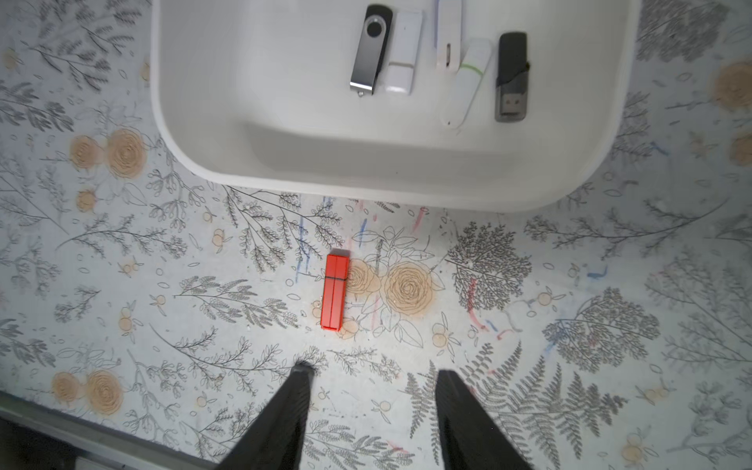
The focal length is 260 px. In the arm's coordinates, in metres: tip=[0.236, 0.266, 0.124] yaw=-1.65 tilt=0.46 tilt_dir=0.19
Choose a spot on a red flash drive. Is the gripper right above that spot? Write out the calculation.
Red flash drive: at (333, 302)
Going straight down, the gripper lands at: (392, 301)
Error right in the picture ≈ -0.045 m
Error up in the picture ≈ -0.001 m
Picture right, in the arm's axes = (cos(yaw), sin(yaw)) = (cos(-1.65), sin(-1.65)) = (-0.079, -0.997)
Picture up, in the arm's axes = (-sin(yaw), cos(yaw)) = (0.997, -0.079)
Move = error right · picture right + error up · picture up = -0.045 · (-0.079, -0.997) + (-0.001) · (0.997, -0.079) = (0.003, 0.045) m
New position = tip + move = (0.236, 0.266) + (0.003, 0.045) = (0.239, 0.311) m
Distance to move = √(0.003² + 0.045²) = 0.045 m
Lined up (within 0.02 m)? 0.045 ≥ 0.02, so no
